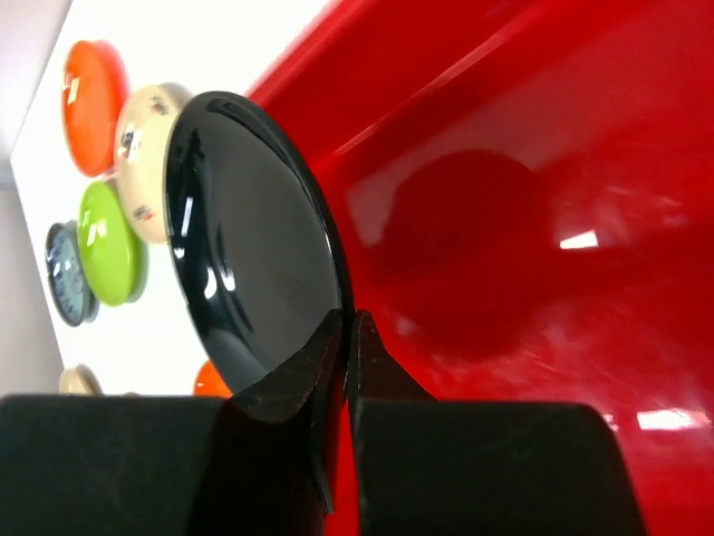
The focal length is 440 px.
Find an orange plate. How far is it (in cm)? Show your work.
Location: (95, 78)
Edge pixels: (94, 41), (94, 175)
Span in the image = 175 − 41 = 134 px
Actual span ≈ 14.5 cm
Depth = focal length × actual span ÷ span in the image = 440 × 14.5 ÷ 134 = 47.6 cm
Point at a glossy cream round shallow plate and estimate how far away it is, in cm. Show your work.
Location: (150, 112)
Edge pixels: (136, 232), (151, 85)
Span in the image = √((151 − 136)² + (232 − 85)²) = 148 px
Actual span ≈ 14.9 cm
Depth = focal length × actual span ÷ span in the image = 440 × 14.9 ÷ 148 = 44.3 cm
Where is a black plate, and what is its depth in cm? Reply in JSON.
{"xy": [257, 248], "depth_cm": 19.4}
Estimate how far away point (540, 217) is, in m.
0.207
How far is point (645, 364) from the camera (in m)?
0.186
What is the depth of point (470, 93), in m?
0.220
